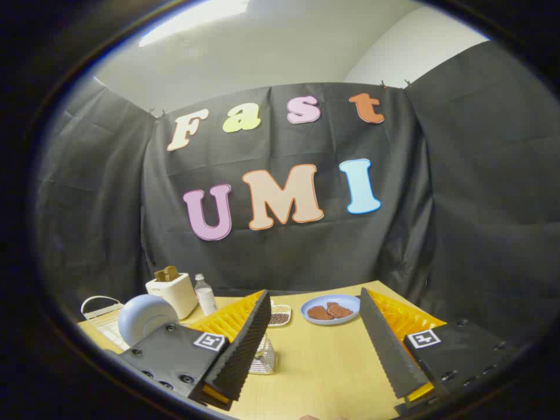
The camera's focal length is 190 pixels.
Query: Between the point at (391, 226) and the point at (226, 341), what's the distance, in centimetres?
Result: 88.5 cm
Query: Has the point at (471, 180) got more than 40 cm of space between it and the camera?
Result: yes
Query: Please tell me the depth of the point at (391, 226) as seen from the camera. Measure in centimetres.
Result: 76.8 cm
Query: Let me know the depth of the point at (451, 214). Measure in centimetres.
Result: 61.3 cm
